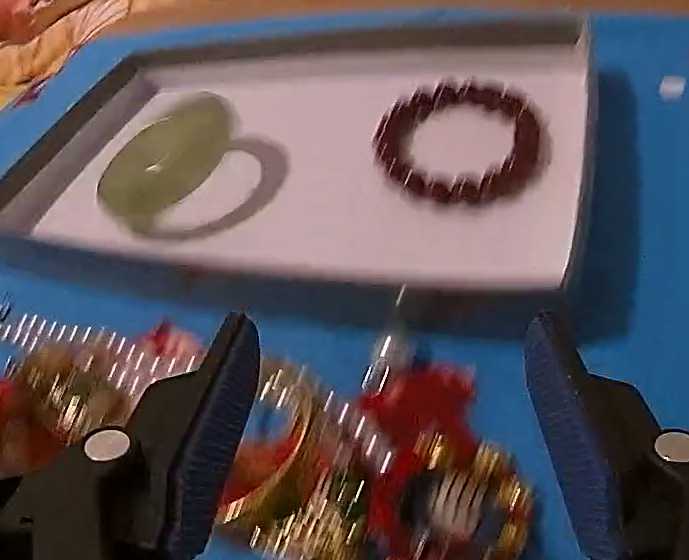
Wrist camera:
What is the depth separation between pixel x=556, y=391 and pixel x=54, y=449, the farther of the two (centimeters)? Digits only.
11.5

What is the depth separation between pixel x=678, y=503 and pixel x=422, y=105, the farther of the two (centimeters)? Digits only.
21.9

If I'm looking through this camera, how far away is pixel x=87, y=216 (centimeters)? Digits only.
30.7

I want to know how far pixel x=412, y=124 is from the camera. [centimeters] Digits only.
28.3

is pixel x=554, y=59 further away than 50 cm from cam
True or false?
False.

